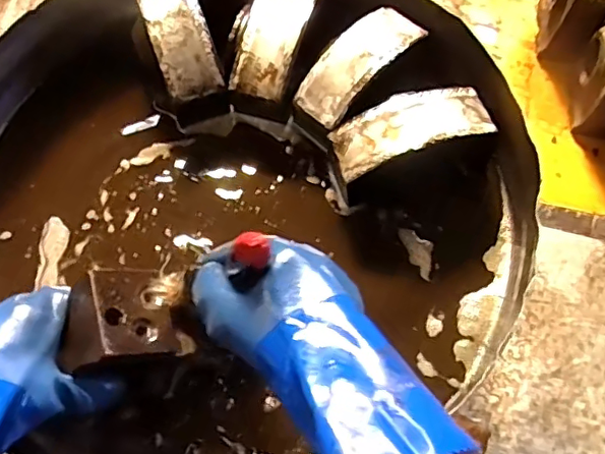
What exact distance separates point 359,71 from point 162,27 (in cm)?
21.4

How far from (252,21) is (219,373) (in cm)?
36.7

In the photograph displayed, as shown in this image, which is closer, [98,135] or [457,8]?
[98,135]

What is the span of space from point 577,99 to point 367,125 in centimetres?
64.9

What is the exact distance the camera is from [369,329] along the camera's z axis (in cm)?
34.1

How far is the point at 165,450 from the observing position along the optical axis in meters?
0.528

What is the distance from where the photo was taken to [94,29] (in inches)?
26.01

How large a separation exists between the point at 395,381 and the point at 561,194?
0.770 metres

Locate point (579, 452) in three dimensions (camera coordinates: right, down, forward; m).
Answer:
(0.387, 0.315, 0.797)

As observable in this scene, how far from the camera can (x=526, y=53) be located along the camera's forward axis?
1.143 meters

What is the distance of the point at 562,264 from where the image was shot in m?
0.889

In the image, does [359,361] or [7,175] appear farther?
[7,175]

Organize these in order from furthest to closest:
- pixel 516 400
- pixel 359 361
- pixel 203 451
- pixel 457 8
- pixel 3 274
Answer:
pixel 457 8, pixel 516 400, pixel 3 274, pixel 203 451, pixel 359 361

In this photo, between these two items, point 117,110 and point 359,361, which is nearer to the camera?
point 359,361

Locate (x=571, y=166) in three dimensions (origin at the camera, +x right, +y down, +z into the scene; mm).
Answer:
(477, -107, 1008)

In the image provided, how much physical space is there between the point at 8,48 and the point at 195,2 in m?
0.202

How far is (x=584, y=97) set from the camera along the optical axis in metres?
1.008

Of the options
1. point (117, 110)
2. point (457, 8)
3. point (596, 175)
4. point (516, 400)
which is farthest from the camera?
point (457, 8)

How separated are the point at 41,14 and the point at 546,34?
90.4 centimetres

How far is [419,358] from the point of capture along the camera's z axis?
1.827ft

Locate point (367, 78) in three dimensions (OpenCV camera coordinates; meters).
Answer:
(0.067, -0.153, 0.596)

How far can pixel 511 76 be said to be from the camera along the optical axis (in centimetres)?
112.2

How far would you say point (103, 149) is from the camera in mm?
651
